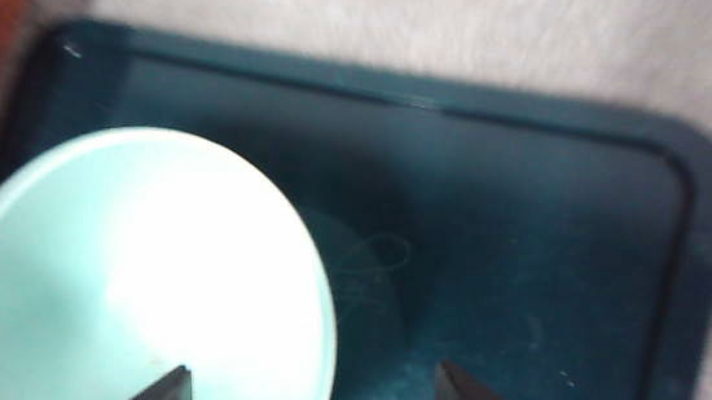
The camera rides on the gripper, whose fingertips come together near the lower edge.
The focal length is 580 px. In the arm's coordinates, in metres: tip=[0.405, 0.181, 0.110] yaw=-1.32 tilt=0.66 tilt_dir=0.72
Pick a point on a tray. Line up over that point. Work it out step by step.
Tray: at (509, 258)
Going straight down, the gripper lands at: (385, 378)
Offset right in the picture ≈ 0.041 m
Offset up in the picture ≈ 0.038 m
Picture right, in the arm's axes = (cos(yaw), sin(yaw)) = (cos(-1.32), sin(-1.32)) = (0.248, -0.969)
Picture up, in the arm's axes = (-sin(yaw), cos(yaw)) = (0.969, 0.248)
Move = offset right · picture right + offset up · picture up = 0.041 · (0.248, -0.969) + 0.038 · (0.969, 0.248) = (0.047, -0.030) m
New position = tip + move = (0.405, 0.181) + (0.047, -0.030) = (0.452, 0.151) m
Length of the move = √(0.047² + (-0.030)²) = 0.056 m
Already lined up (within 0.02 m)? 0.056 ≥ 0.02, so no
